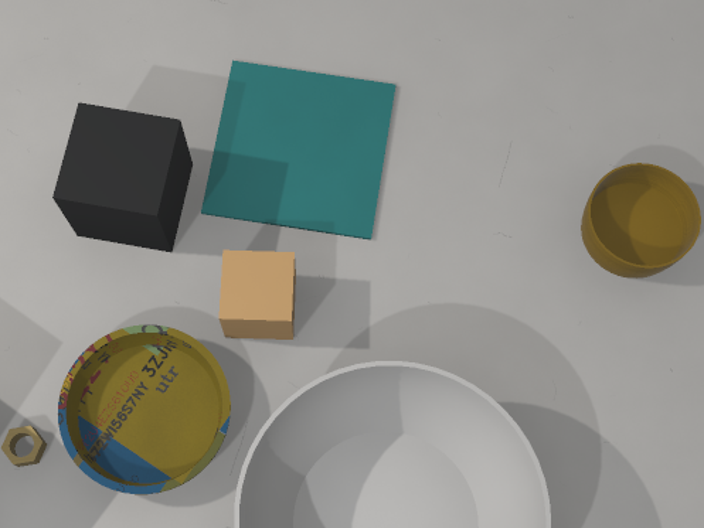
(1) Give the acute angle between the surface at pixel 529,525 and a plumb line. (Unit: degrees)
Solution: Approx. 22 deg.
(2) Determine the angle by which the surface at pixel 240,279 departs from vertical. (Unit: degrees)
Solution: Approx. 90 deg.
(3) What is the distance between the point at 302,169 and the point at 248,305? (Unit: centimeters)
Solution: Approx. 8.6 cm.
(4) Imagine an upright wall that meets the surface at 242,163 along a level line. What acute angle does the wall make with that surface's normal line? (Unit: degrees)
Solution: Approx. 0 deg.
